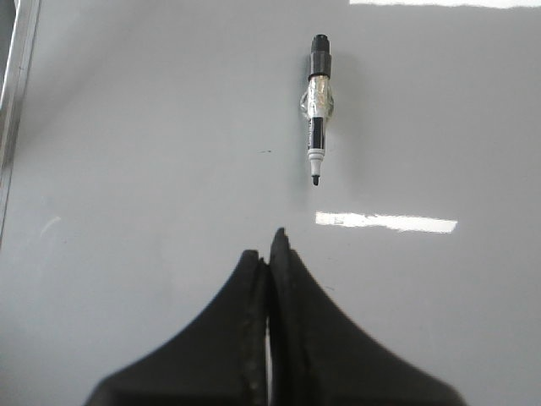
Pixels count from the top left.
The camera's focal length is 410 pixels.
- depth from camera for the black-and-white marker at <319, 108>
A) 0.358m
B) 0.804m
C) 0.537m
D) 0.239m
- A
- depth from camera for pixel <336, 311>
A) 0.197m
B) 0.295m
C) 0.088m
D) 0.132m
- C
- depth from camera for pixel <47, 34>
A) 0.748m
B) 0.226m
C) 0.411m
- C
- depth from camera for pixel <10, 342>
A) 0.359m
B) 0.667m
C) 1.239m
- A
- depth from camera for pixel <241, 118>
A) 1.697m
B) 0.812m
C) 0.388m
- C
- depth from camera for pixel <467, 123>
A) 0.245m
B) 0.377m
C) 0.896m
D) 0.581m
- B
